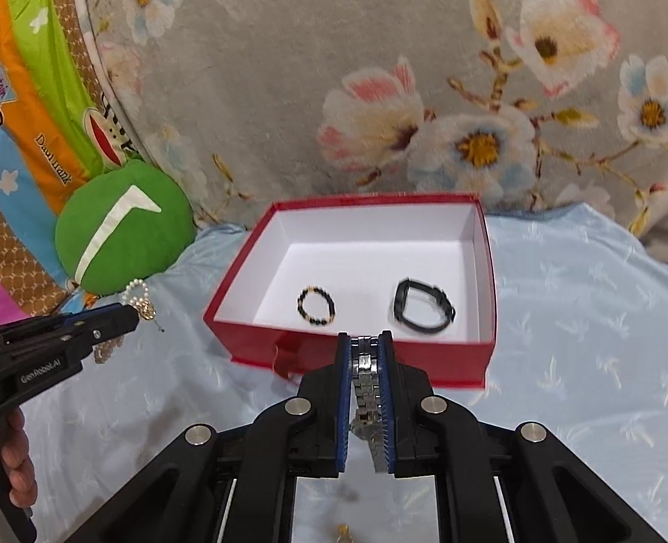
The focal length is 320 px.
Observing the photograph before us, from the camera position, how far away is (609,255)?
37.5 cm

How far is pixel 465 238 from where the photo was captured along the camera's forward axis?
474 millimetres

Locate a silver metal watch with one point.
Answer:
[367, 384]

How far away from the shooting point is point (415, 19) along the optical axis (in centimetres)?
31.5

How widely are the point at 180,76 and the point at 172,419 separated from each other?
55.4 centimetres

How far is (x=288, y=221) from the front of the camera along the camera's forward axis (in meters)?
0.54

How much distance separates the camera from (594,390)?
0.26 m

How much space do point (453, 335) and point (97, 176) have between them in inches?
33.08

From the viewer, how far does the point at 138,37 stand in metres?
0.41

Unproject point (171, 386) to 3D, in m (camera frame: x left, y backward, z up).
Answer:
(0.234, -0.397, -0.162)

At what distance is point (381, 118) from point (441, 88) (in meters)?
0.10

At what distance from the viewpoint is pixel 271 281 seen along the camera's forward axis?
51.9 cm

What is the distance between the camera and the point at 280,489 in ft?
0.17

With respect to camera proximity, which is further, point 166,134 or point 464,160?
point 166,134

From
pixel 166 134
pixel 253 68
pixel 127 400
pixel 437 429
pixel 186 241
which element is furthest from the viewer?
pixel 186 241

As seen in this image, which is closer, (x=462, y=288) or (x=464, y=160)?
(x=462, y=288)

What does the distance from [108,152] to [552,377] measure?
966 millimetres

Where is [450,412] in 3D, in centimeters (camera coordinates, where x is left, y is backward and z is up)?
(-2.8, -6.9, -3.4)
